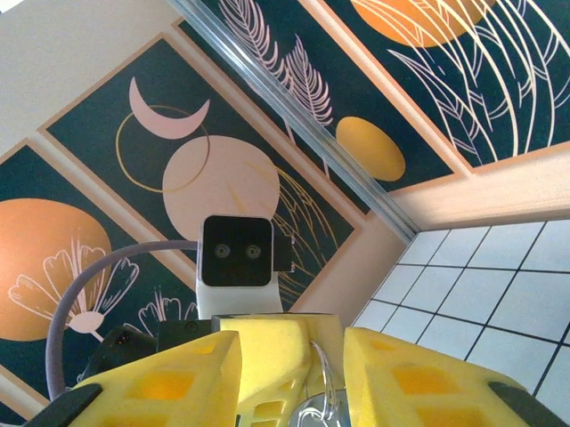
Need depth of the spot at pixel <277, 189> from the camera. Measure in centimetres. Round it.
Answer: approximately 80 cm
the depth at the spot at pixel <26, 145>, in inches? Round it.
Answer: approximately 26 in
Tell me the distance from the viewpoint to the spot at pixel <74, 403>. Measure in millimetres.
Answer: approximately 59 mm
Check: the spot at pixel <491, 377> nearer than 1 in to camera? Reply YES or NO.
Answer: NO
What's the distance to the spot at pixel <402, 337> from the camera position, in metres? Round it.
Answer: approximately 0.60 m
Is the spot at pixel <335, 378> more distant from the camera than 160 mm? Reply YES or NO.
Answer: NO
